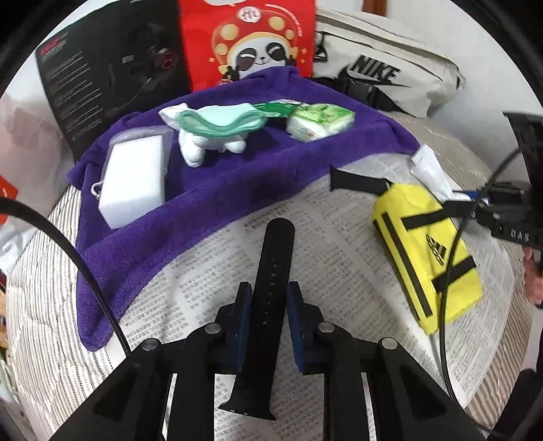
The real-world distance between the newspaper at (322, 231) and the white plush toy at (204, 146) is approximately 110mm.
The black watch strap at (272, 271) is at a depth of 127mm.
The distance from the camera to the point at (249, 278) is 128mm.
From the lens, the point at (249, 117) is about 138mm away.
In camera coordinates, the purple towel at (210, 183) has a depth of 125mm.
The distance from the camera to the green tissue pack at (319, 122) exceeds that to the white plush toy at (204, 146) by 42mm.
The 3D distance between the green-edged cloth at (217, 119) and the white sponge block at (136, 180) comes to 88mm.
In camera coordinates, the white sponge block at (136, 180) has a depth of 125mm.
